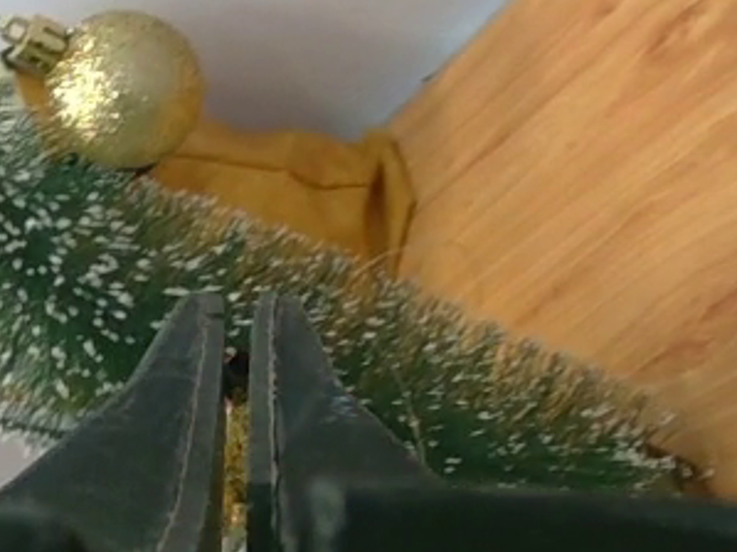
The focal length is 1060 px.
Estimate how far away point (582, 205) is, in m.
0.60
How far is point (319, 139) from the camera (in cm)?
80.9
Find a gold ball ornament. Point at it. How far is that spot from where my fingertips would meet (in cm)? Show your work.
Where the fingertips would meet: at (190, 334), depth ≈ 14.9 cm
Gold ball ornament: at (124, 82), depth ≈ 24.7 cm
Forward = object depth - fingertip depth = 24.7 - 14.9 = 9.8 cm
Right of the fingertips ≈ -1.9 cm
Down from the fingertips ≈ -4.7 cm
Distance = √(forward² + right² + down²) = √(9.8² + (-1.9)² + (-4.7)²) = 11.0 cm
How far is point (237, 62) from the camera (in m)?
0.86
